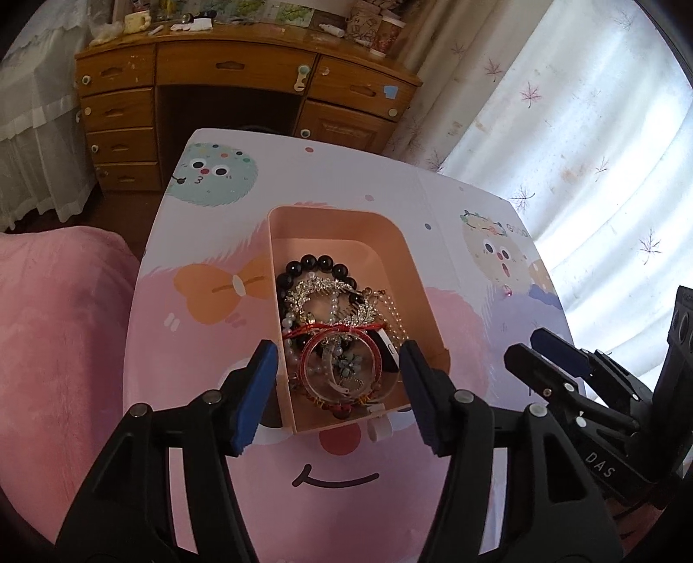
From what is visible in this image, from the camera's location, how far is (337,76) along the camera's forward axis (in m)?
0.652

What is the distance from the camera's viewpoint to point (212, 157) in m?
0.289

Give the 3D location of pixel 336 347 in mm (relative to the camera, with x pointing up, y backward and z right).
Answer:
(-56, -190, -2)

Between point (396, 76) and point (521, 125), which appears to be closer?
point (521, 125)

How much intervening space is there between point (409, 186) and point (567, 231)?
36.9 cm

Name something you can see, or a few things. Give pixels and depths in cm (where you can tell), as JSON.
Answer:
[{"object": "pink box", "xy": [415, 277], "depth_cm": 23.4}, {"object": "table", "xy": [208, 346], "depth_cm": 18.4}, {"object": "black bead bracelet", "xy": [315, 263]}]

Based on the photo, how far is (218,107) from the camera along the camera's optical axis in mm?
678

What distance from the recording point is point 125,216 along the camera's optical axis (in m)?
0.840

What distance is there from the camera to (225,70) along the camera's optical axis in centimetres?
56.8

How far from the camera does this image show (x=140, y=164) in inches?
29.75

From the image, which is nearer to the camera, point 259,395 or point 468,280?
point 259,395

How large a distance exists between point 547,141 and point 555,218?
0.628 feet

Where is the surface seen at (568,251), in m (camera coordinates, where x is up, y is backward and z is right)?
(0.039, -0.397, 0.470)

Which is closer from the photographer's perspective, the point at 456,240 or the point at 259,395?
the point at 259,395

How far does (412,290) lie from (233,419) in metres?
0.200

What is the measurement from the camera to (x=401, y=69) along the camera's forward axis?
2.320 feet

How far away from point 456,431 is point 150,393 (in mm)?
202

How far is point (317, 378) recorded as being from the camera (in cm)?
17.9
